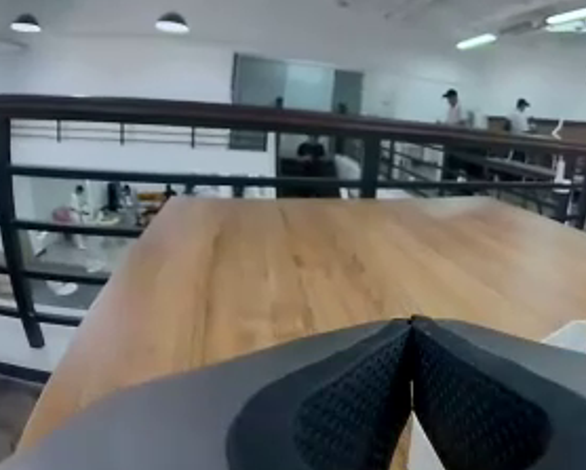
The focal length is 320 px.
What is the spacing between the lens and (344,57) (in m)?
5.438

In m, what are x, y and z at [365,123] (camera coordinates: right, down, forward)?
(0.230, -0.368, 0.996)

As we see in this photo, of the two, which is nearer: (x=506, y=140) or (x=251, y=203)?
(x=251, y=203)

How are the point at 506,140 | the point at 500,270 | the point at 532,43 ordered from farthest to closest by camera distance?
the point at 532,43 > the point at 506,140 > the point at 500,270

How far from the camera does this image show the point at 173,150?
650.9cm

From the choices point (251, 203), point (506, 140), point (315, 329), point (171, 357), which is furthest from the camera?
point (506, 140)

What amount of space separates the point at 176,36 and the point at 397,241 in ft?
22.315

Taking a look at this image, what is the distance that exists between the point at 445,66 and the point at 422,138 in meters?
4.727

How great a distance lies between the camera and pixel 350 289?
45.3 centimetres

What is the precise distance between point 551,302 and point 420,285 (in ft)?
0.655

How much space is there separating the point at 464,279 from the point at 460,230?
0.781 ft

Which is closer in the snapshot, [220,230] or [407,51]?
[220,230]

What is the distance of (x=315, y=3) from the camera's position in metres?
5.116

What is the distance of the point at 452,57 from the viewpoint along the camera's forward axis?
439.9cm

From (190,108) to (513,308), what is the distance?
960 mm

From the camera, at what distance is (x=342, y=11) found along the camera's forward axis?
16.878 feet

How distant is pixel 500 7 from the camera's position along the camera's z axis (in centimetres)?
358.2

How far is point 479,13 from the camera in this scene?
3.946m

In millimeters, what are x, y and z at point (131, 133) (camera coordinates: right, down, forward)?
(-3350, -1877, 6361)

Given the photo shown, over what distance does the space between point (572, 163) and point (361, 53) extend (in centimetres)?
501.5

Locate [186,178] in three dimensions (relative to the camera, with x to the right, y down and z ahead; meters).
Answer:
(-0.346, -0.172, 1.051)

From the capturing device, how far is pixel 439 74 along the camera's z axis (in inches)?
179.98
